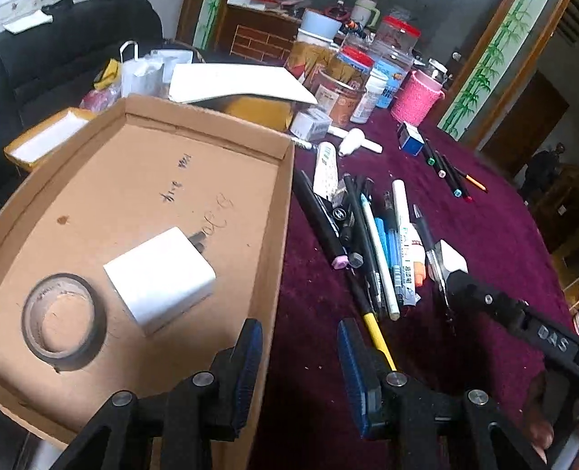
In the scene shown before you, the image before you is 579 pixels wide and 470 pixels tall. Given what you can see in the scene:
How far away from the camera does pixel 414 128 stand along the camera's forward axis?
0.516m

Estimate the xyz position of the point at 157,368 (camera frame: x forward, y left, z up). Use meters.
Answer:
(0.138, 0.080, -0.078)

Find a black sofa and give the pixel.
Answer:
(5,76)

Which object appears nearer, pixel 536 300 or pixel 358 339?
pixel 358 339

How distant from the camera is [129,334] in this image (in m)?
0.144

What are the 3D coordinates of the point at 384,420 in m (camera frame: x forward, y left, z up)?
(0.061, -0.026, -0.051)

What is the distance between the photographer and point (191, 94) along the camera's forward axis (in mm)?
286

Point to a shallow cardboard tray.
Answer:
[277,210]

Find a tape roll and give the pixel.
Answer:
(62, 319)

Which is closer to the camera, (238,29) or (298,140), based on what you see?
(298,140)

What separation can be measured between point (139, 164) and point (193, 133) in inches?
2.95

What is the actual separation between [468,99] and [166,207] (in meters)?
1.595

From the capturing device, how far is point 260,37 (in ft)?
3.782

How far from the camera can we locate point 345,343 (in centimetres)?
9.8

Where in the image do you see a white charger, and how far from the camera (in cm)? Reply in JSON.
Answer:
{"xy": [159, 278], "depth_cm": 14.6}

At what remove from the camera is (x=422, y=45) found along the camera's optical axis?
123.6 cm

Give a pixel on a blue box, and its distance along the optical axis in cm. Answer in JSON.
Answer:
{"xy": [410, 138], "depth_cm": 47.5}

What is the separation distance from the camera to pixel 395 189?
11.57 inches

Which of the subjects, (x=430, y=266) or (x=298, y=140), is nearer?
(x=430, y=266)

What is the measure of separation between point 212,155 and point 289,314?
18.3cm

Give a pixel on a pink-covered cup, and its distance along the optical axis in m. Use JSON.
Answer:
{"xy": [416, 98], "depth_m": 0.538}

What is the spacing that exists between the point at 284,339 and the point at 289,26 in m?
1.407

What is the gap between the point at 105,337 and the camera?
136mm
